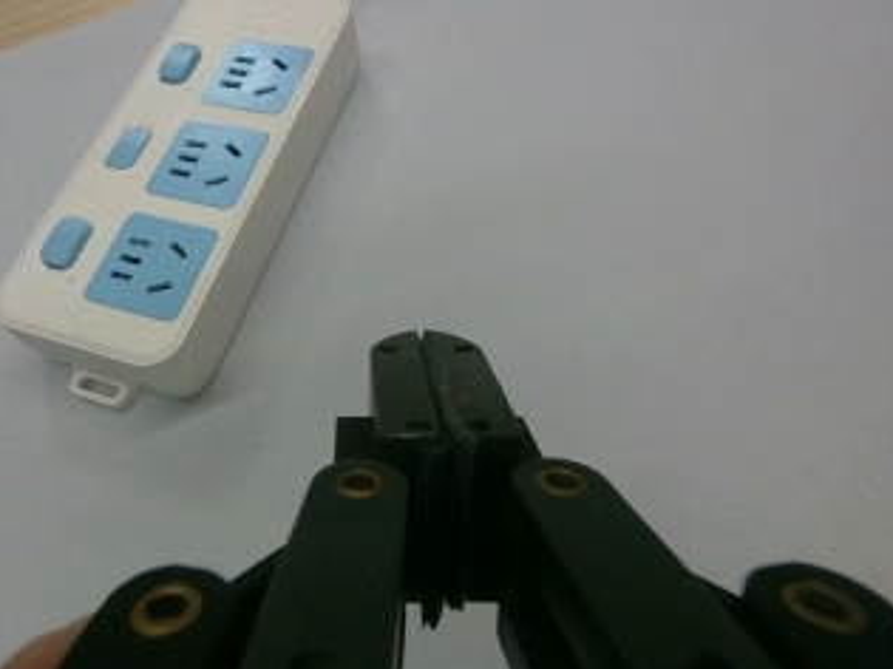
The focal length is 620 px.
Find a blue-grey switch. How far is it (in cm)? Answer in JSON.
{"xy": [131, 143], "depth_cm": 21.6}
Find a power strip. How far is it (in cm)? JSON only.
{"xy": [131, 279], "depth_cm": 19.0}
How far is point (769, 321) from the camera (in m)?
0.190
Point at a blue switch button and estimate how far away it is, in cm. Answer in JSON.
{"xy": [63, 245], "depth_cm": 19.7}
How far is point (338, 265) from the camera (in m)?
0.218
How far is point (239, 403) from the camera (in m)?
0.199
